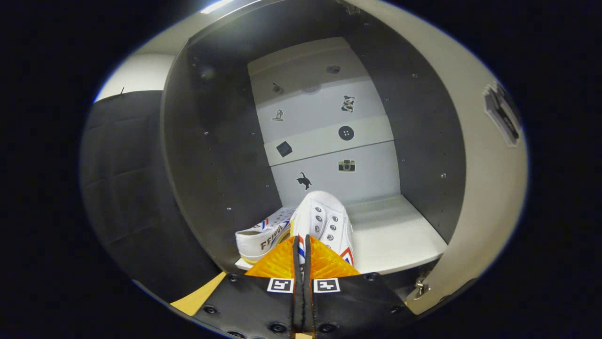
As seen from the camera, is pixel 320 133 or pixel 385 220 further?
pixel 320 133

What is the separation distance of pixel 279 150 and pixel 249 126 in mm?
110

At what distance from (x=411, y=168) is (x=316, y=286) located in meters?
0.305

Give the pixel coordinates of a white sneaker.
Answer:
[326,220]

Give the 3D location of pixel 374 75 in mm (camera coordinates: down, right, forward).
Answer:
(-281, 170, 271)

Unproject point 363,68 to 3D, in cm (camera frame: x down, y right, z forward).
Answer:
(-33.9, 16.1, 30.1)

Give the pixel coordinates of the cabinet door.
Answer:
[489,188]

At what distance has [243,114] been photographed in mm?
350

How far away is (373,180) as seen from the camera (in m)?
0.363

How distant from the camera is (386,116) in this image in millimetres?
319

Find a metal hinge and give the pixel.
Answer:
(421, 287)

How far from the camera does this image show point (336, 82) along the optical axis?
33.3cm

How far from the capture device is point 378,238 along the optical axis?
0.701 ft

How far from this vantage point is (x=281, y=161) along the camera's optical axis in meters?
0.414

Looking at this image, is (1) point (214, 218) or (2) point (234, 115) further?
(2) point (234, 115)

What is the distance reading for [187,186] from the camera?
0.577 feet

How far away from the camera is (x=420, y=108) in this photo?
0.515 ft

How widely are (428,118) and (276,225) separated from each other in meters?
0.321

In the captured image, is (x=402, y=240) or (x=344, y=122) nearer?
(x=402, y=240)

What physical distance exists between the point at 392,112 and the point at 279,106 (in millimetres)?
296
